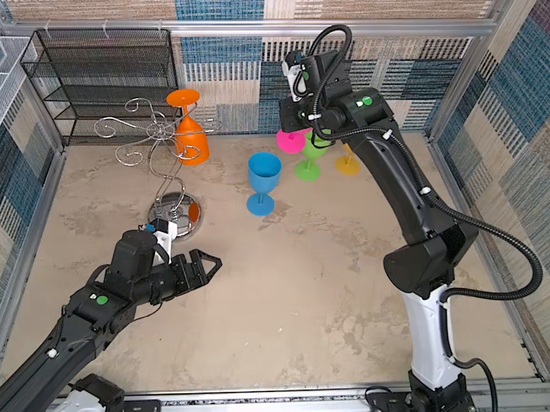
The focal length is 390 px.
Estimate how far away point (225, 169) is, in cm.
116.4
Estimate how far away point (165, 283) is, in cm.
67.4
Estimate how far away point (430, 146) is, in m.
1.25
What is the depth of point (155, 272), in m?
0.67
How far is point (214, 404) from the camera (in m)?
0.78
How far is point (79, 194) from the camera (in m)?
1.10
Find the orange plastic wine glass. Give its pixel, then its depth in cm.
(192, 145), 93.6 cm
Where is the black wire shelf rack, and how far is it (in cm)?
(96, 86), 112.2 cm
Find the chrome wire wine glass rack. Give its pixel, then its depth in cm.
(162, 135), 79.7 cm
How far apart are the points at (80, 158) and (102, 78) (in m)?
0.27
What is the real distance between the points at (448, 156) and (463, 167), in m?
0.09
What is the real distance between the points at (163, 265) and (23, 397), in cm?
26.2
